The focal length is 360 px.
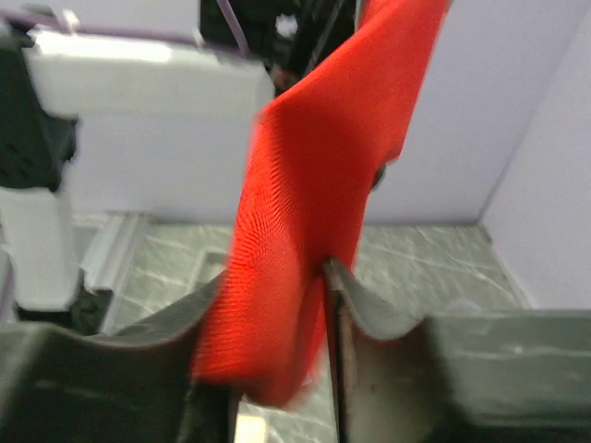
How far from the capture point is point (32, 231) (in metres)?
0.372

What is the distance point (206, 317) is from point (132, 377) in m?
0.035

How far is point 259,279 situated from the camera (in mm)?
103

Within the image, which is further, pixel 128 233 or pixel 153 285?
pixel 128 233

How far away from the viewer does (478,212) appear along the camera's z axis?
0.806m

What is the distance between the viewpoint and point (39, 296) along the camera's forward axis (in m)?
0.427

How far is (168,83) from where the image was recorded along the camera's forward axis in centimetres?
27.3

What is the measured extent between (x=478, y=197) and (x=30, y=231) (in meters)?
0.775

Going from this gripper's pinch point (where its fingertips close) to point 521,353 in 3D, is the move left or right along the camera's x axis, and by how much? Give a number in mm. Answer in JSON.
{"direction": "right", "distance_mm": 23}

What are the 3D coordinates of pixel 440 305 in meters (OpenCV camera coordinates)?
(0.245, 0.154, 0.640)

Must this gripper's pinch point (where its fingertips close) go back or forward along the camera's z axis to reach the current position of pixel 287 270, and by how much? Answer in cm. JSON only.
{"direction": "back", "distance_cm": 3.4}

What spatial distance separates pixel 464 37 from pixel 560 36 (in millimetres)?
152

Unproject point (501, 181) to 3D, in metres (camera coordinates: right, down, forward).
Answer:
(0.410, -0.077, 0.740)

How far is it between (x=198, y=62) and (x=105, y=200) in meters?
0.587

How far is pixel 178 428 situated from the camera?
66 mm

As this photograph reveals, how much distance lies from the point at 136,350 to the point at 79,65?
293mm

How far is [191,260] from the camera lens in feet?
2.270

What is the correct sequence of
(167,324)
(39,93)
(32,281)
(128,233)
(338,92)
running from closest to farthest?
(167,324), (338,92), (39,93), (32,281), (128,233)

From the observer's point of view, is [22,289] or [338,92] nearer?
[338,92]

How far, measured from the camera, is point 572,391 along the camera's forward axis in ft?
0.100

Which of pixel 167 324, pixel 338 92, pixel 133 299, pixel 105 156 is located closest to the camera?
pixel 167 324

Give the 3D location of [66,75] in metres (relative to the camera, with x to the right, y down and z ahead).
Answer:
(-0.177, -0.108, 0.269)

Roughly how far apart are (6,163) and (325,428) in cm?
47.6

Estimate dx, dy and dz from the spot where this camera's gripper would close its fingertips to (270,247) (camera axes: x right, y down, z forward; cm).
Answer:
(-0.7, -0.8, -4.1)

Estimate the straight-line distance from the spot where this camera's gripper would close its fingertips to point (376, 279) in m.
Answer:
0.554

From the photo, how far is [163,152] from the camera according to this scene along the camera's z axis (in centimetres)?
66.8
